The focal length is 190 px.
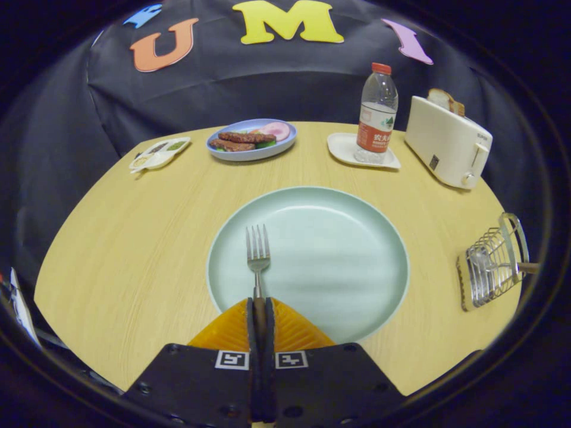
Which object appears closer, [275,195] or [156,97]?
[275,195]

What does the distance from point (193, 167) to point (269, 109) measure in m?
0.413

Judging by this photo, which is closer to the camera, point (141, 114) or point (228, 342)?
point (228, 342)

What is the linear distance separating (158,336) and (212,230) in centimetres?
18.0

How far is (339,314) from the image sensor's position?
0.158m

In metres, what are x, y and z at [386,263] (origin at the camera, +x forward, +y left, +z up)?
(0.191, -0.119, -0.063)

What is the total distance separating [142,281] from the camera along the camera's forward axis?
0.610ft

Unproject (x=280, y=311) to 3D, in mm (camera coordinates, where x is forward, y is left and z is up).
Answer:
(116, 2, -76)

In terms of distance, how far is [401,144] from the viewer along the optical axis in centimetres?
43.4

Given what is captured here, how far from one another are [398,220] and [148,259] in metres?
0.367

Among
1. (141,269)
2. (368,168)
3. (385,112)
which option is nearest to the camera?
(141,269)

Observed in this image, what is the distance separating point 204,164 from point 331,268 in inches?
13.69

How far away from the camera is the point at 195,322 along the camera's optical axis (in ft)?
0.510

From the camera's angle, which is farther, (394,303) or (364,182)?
(364,182)

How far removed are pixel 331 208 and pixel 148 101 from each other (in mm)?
855

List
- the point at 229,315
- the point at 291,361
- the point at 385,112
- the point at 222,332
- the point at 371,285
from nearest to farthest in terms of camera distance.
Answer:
the point at 291,361 < the point at 222,332 < the point at 229,315 < the point at 371,285 < the point at 385,112

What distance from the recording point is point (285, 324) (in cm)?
9.7

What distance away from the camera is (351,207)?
0.243 meters

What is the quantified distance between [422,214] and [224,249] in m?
0.309

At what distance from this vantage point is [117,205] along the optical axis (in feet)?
0.975

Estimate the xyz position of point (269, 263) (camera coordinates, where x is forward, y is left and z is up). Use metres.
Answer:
(0.201, 0.017, -0.062)

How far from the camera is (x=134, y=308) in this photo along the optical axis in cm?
15.5

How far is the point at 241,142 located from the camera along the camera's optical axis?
1.247 feet
